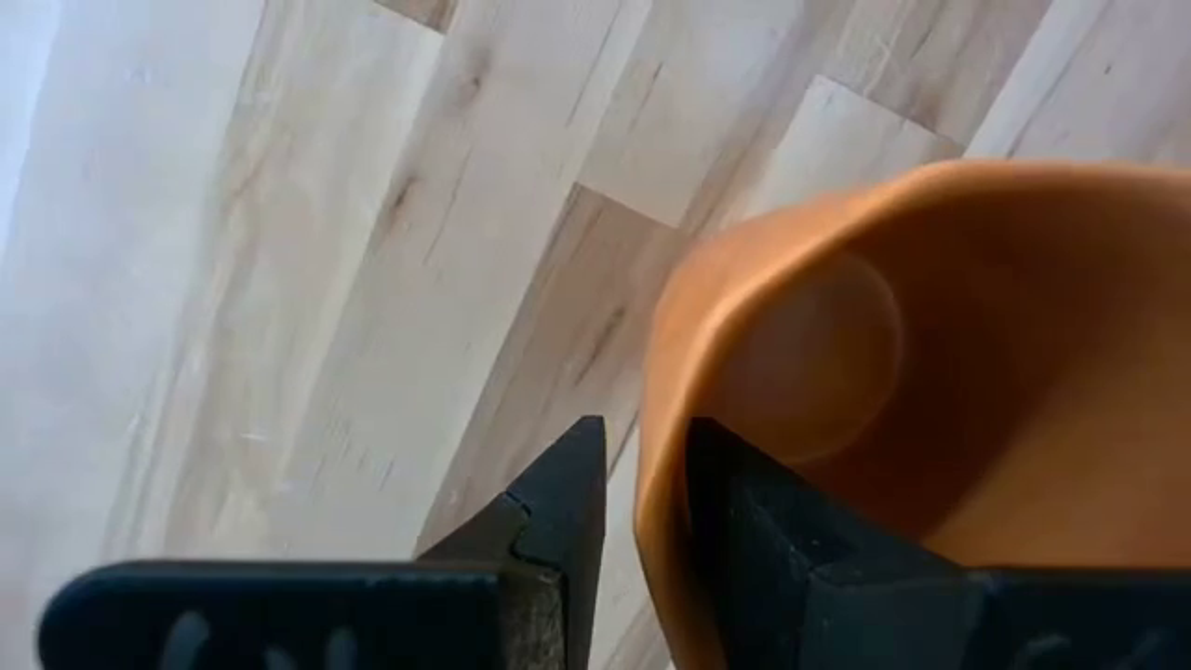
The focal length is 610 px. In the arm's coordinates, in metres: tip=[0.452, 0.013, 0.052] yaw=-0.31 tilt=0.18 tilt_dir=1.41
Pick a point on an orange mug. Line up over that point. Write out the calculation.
Orange mug: at (923, 328)
Where the gripper would land: (655, 445)
Error right in the image ≈ 0.070 m
Error up in the image ≈ 0.015 m
Image right, in the arm's axes = (cos(yaw), sin(yaw)) = (cos(-0.31), sin(-0.31)) = (0.952, -0.305)
Image up, in the arm's axes = (-sin(yaw), cos(yaw)) = (0.305, 0.952)
Move = error right × image right + error up × image up = 0.070 × (0.952, -0.305) + 0.015 × (0.305, 0.952) = (0.071, -0.007) m
Target = tip + move = (0.452, 0.013) + (0.071, -0.007) = (0.523, 0.006) m
Length of the move = √(0.071² + (-0.007)²) = 0.071 m
Already lined up (within 0.02 m)? 0.071 ≥ 0.02, so no
